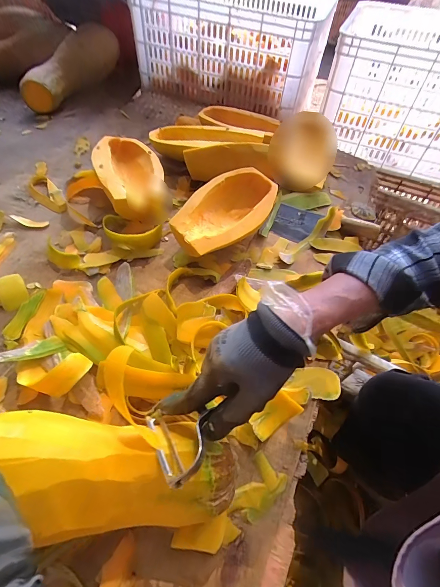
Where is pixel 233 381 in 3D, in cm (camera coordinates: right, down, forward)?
(1.2, 7.7, 26.6)

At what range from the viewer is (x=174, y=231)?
1.737 ft

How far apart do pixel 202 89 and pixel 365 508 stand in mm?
1194

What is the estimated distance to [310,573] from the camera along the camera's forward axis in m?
0.54

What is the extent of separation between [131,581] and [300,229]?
58.4 centimetres

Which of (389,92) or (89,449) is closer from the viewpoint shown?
(89,449)

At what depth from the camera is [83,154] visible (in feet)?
2.35

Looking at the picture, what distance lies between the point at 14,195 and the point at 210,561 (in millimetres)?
693

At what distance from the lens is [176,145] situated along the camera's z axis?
662 millimetres

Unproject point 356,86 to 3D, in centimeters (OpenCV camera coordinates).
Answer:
(36.1, -54.9, 79.8)

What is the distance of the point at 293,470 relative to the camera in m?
0.37

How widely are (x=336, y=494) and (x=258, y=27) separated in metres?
1.18

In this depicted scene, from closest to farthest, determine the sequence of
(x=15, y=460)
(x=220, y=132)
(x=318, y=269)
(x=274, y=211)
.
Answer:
(x=15, y=460) → (x=318, y=269) → (x=274, y=211) → (x=220, y=132)

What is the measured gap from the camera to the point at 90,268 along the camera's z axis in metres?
0.51

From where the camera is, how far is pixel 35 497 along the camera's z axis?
0.820 feet

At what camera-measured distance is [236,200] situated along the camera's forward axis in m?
0.60

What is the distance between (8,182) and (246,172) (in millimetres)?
497

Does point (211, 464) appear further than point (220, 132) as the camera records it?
No

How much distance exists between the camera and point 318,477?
0.62 meters

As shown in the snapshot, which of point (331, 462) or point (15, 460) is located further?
point (331, 462)

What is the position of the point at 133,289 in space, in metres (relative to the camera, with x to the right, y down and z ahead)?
(-0.145, -0.007, 0.504)

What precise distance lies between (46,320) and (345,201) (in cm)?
64.9

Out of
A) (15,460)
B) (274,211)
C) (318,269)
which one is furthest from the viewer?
(274,211)
